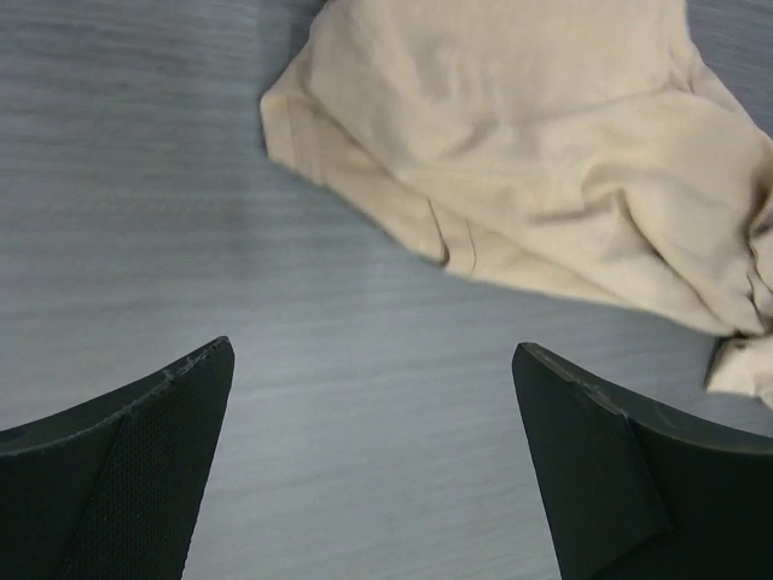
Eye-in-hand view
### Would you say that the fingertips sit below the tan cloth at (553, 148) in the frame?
Yes.

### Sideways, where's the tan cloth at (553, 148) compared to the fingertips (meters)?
It's 0.090 meters right.

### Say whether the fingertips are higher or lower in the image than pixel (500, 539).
The fingertips are higher in the image.

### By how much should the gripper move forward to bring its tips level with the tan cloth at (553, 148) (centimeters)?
12.9 centimeters in the pointing direction.

